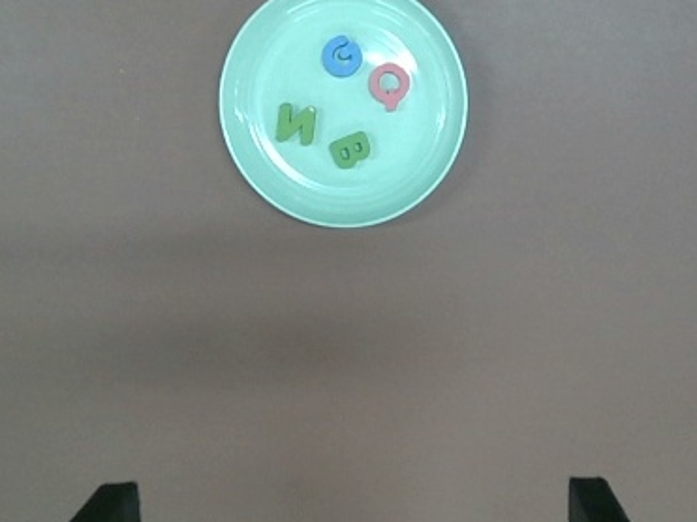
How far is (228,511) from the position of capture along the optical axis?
0.690m

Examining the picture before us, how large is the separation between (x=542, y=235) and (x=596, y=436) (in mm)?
189

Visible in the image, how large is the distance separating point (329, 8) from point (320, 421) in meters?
0.357

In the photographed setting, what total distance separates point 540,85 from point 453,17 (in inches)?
3.52

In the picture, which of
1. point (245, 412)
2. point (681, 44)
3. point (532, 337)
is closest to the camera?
point (681, 44)

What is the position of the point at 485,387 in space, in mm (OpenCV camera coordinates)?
(121, 111, 639)

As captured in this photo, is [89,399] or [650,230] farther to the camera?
[89,399]

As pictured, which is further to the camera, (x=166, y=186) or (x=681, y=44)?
(x=166, y=186)

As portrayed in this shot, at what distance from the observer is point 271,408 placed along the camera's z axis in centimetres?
66.4

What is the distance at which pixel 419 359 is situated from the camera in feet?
2.100

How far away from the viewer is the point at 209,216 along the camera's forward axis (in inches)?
24.90

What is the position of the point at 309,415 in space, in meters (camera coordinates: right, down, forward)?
(-0.034, 0.138, 0.662)

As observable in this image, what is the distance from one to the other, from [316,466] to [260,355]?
0.115 meters

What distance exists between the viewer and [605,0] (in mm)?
561

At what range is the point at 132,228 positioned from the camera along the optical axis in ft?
2.106

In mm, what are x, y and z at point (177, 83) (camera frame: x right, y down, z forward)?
(-142, -148, 611)

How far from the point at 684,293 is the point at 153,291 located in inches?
18.13

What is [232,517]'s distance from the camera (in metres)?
0.691

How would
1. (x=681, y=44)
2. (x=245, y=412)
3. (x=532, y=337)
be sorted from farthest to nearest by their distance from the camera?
(x=245, y=412), (x=532, y=337), (x=681, y=44)

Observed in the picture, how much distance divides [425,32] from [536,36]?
91 mm

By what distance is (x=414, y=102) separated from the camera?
23.19 inches

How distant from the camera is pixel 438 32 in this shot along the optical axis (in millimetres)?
560

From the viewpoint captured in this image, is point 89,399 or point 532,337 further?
point 89,399
